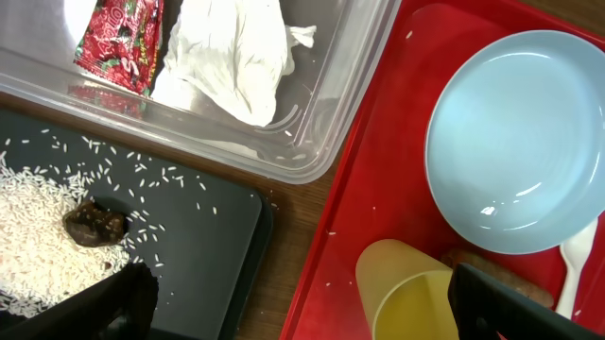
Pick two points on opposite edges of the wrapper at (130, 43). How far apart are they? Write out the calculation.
Actual span ≈ 5.6 cm
Endpoints: (83, 36), (158, 48)
Span in pixels = √((158 - 83)² + (48 - 36)²) = 76 px
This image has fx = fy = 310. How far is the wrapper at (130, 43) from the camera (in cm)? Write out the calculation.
Depth = focal length · actual span / span in pixels = 310 · 5.6 / 76 = 22.8 cm
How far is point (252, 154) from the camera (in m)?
0.24
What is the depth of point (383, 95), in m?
0.26
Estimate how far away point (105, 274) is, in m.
0.26
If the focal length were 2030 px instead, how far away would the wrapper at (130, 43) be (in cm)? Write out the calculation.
Depth = focal length · actual span / span in pixels = 2030 · 5.6 / 76 = 149.6 cm
